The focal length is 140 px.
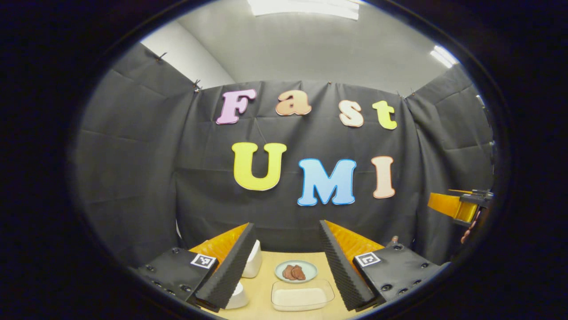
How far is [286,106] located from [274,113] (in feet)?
0.323

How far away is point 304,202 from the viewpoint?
82.6 centimetres

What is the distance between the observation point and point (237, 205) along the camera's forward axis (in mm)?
856

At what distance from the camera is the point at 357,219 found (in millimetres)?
760

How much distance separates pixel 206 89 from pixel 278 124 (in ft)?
2.849

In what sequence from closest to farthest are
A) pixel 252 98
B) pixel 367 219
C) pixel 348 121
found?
1. pixel 367 219
2. pixel 348 121
3. pixel 252 98

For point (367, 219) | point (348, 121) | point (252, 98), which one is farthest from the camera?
point (252, 98)

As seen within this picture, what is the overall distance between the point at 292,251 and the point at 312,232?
22.3cm

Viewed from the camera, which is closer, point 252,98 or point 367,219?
point 367,219

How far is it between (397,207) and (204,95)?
6.028ft

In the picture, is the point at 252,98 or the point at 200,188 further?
the point at 252,98

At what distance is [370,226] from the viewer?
737 millimetres

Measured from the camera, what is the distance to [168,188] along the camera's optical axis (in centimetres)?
80.3

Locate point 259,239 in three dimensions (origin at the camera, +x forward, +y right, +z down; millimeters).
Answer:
(813, -172, 598)

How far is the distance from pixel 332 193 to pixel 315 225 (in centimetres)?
25.7

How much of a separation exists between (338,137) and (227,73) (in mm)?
2680

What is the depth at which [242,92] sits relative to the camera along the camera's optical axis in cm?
99.1

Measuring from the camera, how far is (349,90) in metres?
0.923

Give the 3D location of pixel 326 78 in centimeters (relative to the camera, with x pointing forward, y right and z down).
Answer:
(206.2, 75.8, -171.6)

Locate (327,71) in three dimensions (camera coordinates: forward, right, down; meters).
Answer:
(1.883, 0.735, -1.758)

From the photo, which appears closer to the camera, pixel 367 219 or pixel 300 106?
pixel 367 219

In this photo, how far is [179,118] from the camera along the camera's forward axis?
2.940ft

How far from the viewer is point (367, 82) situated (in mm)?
1885
